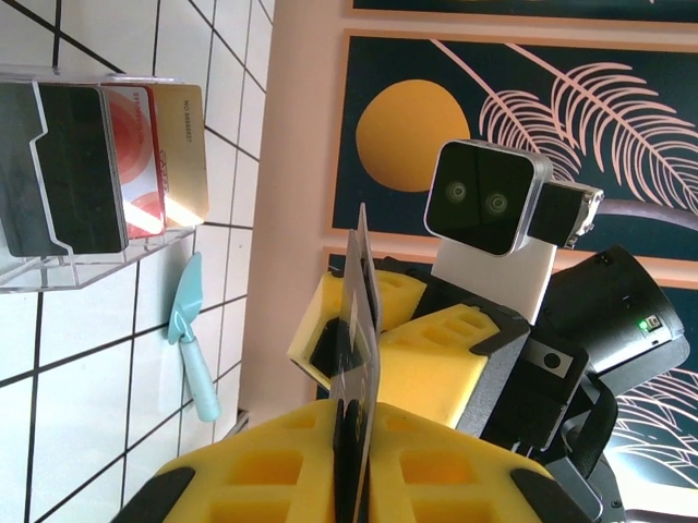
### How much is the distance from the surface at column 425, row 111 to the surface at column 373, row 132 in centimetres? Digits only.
8.9

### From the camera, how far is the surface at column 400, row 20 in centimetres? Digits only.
67.9

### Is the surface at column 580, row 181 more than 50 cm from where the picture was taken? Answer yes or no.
yes

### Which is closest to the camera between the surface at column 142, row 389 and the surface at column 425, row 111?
surface at column 142, row 389

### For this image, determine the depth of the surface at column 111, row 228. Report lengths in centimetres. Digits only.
22.9

